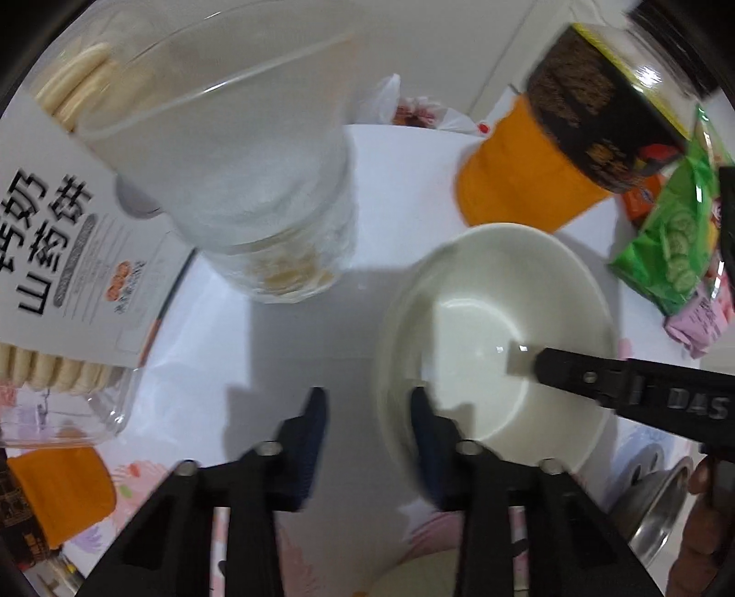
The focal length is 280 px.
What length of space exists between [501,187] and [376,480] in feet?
0.539

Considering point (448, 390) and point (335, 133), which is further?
point (448, 390)

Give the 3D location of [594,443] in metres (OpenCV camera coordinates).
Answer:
(0.102, 0.055, 0.089)

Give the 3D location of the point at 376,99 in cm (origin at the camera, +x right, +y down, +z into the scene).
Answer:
(1.8, -54.1, 52.9)

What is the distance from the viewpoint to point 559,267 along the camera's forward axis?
0.341ft

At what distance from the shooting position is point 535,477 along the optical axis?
2.49 inches

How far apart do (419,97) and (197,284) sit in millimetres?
835

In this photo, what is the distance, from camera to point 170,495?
5.1 cm

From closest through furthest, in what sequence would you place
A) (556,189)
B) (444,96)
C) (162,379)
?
(556,189), (162,379), (444,96)

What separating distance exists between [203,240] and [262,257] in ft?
0.072

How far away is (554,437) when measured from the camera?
0.359 ft

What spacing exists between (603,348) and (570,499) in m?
0.083

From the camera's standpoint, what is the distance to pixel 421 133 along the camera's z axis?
161mm

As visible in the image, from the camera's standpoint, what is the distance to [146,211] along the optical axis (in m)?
0.095

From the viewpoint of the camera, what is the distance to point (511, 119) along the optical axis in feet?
0.285

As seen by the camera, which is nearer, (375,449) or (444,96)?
(375,449)

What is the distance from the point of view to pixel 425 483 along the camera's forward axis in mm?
76

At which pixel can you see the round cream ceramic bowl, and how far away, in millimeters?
[496, 331], 152 millimeters
